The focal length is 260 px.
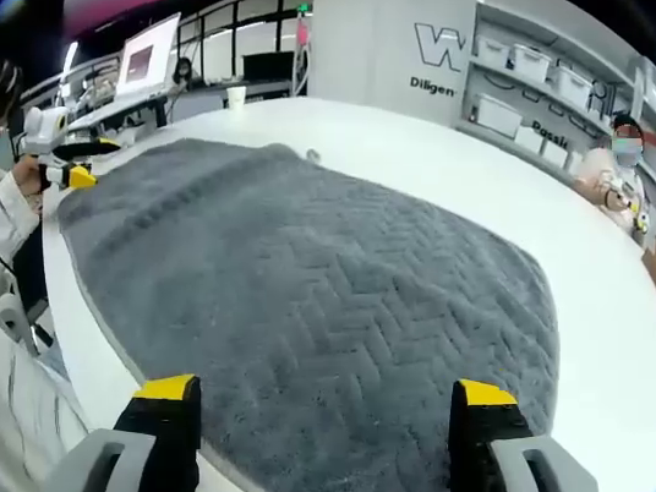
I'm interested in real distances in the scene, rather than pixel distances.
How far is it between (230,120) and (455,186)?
0.619 m

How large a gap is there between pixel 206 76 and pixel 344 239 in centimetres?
564.7

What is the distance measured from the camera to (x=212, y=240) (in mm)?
222

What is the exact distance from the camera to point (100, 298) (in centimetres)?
15.5

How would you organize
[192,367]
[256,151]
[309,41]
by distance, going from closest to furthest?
[192,367] < [256,151] < [309,41]

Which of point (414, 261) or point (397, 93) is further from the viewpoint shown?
point (397, 93)

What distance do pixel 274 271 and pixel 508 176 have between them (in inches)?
23.78

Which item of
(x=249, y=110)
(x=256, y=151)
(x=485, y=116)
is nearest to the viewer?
(x=256, y=151)

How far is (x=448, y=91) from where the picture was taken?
6.703 ft

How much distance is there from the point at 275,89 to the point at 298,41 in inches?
25.24

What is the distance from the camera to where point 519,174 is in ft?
1.845

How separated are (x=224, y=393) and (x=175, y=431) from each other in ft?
0.222

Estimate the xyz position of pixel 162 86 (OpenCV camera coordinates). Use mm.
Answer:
(-438, -444, 492)

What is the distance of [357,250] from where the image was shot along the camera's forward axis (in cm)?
22.7

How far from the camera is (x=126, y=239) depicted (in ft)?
0.697

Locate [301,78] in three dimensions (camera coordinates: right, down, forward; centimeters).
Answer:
(-26.9, -186.1, 242.5)

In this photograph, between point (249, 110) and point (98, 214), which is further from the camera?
point (249, 110)

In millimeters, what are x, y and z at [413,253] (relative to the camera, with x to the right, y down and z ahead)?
(78, 7, 229)

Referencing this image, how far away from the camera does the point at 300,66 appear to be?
7.671 feet

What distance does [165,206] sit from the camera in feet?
0.865

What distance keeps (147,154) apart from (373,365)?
0.560m

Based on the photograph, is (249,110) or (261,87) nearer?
(249,110)

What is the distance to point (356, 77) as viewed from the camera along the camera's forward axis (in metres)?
2.367
